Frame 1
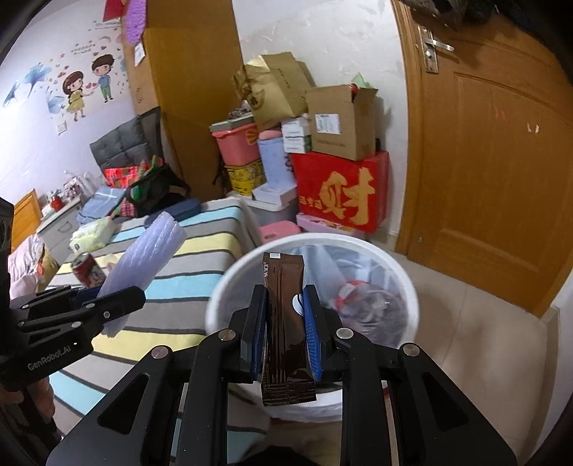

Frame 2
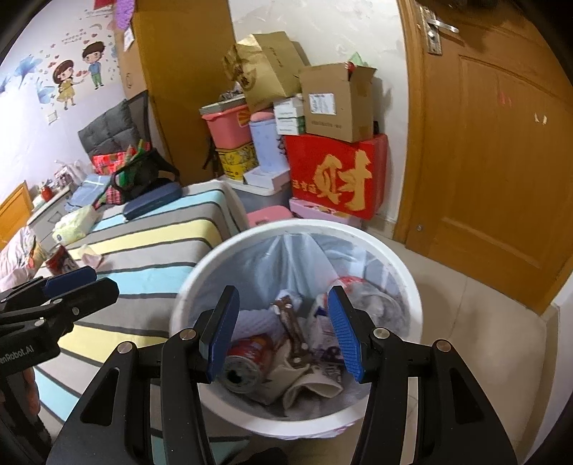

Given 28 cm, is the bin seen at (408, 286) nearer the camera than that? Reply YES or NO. YES.
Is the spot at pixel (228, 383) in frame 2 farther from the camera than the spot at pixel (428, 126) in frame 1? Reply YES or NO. NO.
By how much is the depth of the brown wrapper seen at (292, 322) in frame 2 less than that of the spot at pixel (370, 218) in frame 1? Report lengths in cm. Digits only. 55.8
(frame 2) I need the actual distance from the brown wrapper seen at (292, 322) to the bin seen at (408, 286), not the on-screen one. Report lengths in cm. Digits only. 15.1
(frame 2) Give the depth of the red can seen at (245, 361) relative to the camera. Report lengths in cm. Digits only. 18.8
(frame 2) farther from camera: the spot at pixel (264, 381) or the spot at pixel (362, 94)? spot at pixel (362, 94)
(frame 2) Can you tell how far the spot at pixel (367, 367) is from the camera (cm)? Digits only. 6.2
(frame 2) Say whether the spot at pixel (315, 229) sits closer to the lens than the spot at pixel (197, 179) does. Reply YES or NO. YES.
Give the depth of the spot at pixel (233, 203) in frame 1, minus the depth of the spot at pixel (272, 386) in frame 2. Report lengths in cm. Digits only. 27.7
